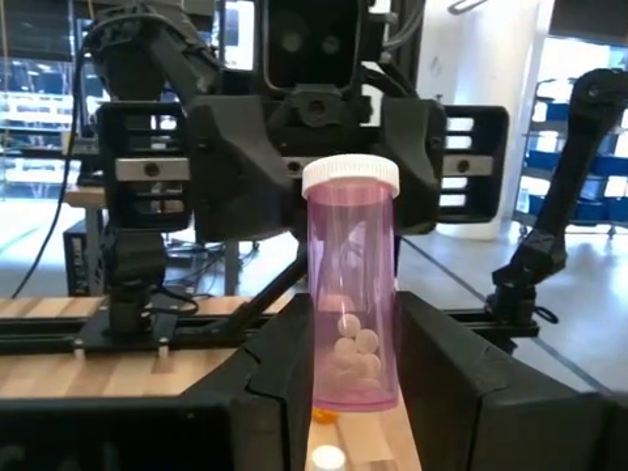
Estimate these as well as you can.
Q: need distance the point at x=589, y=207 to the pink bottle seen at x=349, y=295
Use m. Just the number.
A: 5.249
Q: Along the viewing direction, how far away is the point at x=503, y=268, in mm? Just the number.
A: 691
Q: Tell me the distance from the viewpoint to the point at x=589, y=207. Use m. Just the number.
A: 4.467
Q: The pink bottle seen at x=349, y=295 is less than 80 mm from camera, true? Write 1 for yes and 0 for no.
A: 0
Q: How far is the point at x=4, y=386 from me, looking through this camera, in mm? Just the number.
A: 492
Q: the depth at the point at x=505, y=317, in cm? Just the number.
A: 69.6
